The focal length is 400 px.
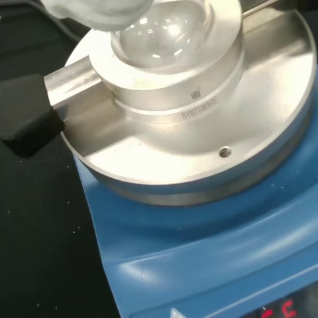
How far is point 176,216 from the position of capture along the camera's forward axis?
220mm

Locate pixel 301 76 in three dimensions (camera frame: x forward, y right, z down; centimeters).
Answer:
(20.0, 6.9, -4.0)

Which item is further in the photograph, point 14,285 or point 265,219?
point 14,285

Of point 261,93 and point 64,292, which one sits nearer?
point 261,93

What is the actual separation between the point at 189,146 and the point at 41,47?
0.895 feet

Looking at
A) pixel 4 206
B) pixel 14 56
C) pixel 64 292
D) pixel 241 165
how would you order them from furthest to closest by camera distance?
pixel 14 56
pixel 4 206
pixel 64 292
pixel 241 165

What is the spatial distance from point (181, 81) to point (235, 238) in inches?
3.24

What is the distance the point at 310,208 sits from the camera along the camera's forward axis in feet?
0.66

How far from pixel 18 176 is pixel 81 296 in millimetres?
119

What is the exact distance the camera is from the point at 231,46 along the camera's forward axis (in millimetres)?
189

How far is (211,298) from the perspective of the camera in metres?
0.19

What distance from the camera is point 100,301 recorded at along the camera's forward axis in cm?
25.8

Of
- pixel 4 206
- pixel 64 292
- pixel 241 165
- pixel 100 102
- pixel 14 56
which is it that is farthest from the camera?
pixel 14 56

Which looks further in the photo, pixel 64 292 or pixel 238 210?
pixel 64 292

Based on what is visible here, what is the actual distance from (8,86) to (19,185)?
12.1cm

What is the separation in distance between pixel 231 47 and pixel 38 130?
0.10 metres

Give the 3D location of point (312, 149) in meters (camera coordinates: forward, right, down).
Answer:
(0.216, 0.081, -0.005)

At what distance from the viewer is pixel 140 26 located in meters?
0.20

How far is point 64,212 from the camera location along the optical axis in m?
0.30

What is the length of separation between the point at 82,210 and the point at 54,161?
0.06 metres

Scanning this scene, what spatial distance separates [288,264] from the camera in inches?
7.54

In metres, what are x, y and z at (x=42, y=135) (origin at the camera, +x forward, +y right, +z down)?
(0.212, -0.061, -0.013)

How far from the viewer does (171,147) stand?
20.4 cm
